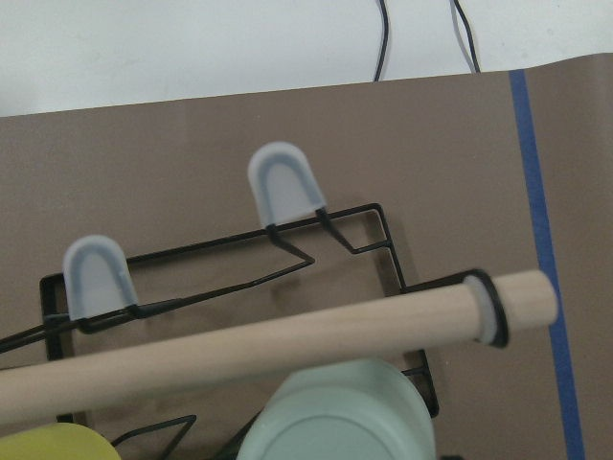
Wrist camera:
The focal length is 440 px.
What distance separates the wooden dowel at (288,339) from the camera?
11.1 cm
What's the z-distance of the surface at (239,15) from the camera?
44.3 cm
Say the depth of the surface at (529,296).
10.6 cm
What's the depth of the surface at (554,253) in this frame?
28.2 cm
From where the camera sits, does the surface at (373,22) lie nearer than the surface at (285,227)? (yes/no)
No
